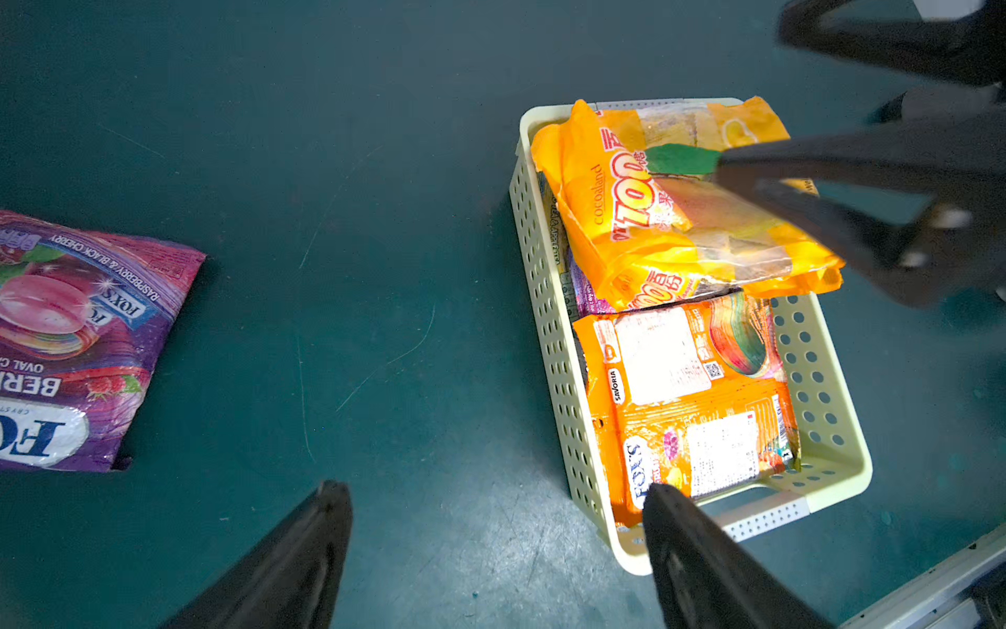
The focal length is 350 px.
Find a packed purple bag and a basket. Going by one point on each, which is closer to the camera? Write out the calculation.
Packed purple bag: pixel (92, 291), depth ≈ 23.2 cm
Basket: pixel (836, 473), depth ≈ 26.1 cm
Compare the depths: 23.2 < 26.1
Answer: packed purple bag
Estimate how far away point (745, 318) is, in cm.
27.9
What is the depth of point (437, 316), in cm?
29.7
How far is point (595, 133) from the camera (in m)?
0.220
